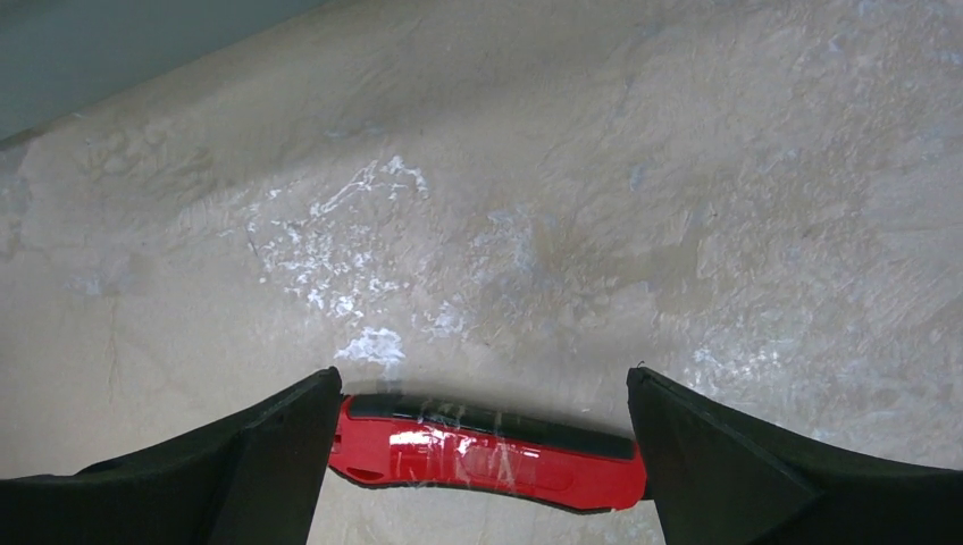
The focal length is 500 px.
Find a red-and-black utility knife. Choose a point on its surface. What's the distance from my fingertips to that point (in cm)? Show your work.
Where the fingertips would meet: at (484, 366), depth: about 14.8 cm
Red-and-black utility knife: at (412, 439), depth: about 20.0 cm
Forward = object depth - fingertip depth = 20.0 - 14.8 = 5.2 cm
Right of the fingertips: about -3.0 cm
Down from the fingertips: about 3.9 cm
Total distance = sqrt(forward^2 + right^2 + down^2) = sqrt(5.2^2 + (-3.0)^2 + 3.9^2) = 7.2 cm
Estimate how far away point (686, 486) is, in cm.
10.4
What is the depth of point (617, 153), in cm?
18.8
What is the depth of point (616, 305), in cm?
19.7
